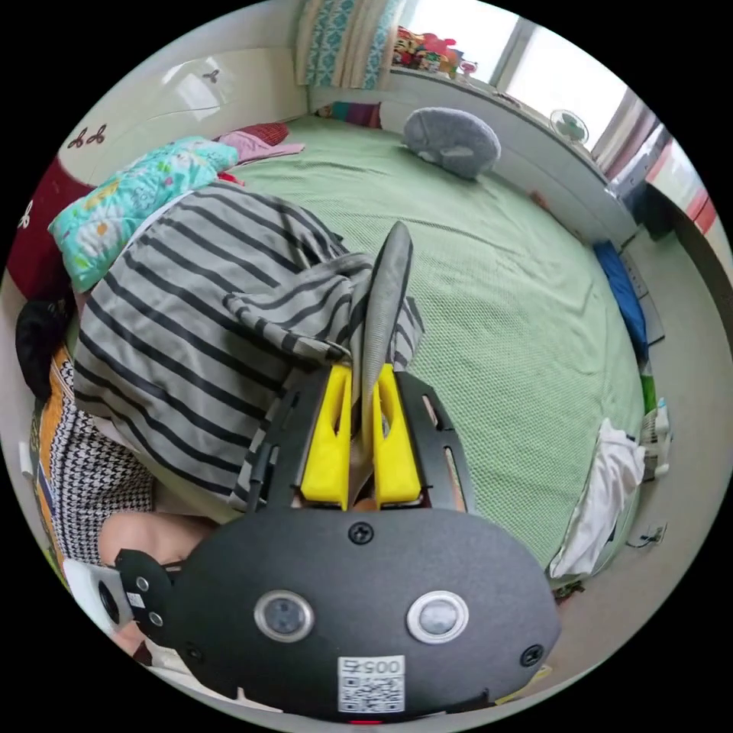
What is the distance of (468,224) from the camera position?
0.51 m

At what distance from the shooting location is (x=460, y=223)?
506 millimetres

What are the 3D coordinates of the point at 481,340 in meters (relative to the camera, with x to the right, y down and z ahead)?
(0.211, -0.056, 0.366)

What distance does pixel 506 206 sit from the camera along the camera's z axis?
25.90 inches

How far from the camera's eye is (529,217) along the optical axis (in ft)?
2.21

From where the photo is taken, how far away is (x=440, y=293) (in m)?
0.39

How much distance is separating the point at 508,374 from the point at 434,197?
603 mm

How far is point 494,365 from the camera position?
35.1 centimetres

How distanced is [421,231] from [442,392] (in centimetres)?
39.1

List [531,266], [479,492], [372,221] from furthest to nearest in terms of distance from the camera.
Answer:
[531,266] > [372,221] > [479,492]

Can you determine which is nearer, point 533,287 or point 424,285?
point 424,285

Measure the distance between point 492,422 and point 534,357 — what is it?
0.639ft

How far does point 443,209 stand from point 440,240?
19.5cm

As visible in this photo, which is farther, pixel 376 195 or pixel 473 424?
pixel 376 195

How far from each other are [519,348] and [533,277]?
1.008 ft

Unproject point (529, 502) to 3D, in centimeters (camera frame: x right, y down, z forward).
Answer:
(28.9, 23.6, 27.3)

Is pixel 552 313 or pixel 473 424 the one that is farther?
pixel 552 313

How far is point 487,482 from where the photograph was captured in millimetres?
287

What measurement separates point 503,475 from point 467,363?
20.4cm

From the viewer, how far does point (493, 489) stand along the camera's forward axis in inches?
11.13

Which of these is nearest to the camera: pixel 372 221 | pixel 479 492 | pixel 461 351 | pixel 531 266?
pixel 479 492

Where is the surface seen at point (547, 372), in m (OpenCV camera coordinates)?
(0.386, 0.005, 0.367)

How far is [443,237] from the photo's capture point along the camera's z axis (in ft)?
1.49
